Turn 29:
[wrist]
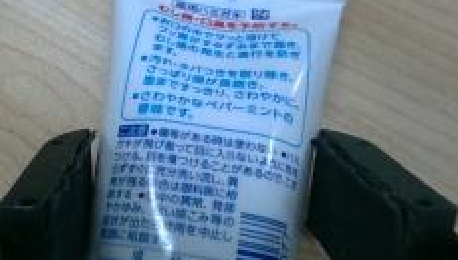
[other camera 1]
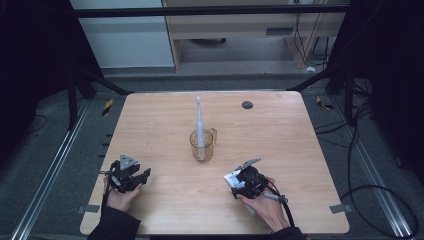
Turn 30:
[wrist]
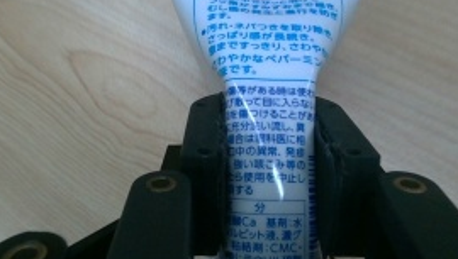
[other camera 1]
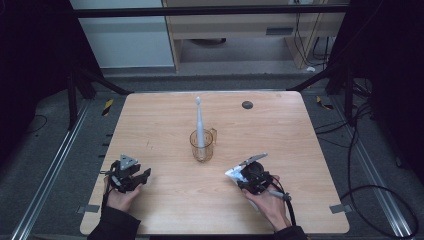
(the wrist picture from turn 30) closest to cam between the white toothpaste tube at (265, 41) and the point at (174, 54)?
The white toothpaste tube at (265, 41) sits closer.
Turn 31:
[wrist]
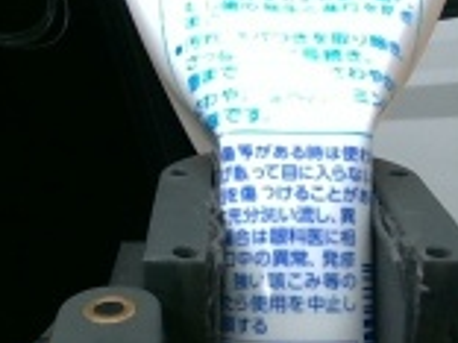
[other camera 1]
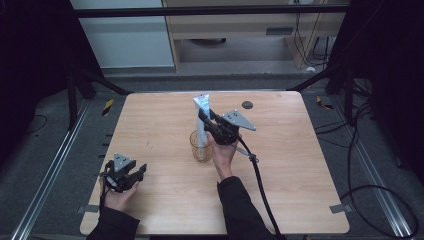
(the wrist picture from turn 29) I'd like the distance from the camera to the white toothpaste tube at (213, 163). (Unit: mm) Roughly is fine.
I'd say 88mm.
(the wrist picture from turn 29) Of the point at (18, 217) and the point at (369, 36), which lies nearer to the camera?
Pretty sure it's the point at (18, 217).
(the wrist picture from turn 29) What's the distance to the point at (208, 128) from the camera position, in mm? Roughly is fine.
The point at (208, 128) sits about 91mm away.
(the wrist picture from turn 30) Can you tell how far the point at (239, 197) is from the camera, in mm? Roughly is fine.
Roughly 86mm from the viewpoint.
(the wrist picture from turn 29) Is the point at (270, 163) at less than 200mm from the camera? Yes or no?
Yes.
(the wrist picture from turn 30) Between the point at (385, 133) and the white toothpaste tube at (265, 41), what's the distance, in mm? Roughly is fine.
Around 70mm, point to point.
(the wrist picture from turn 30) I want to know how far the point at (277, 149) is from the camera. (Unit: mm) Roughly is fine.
87mm, roughly.
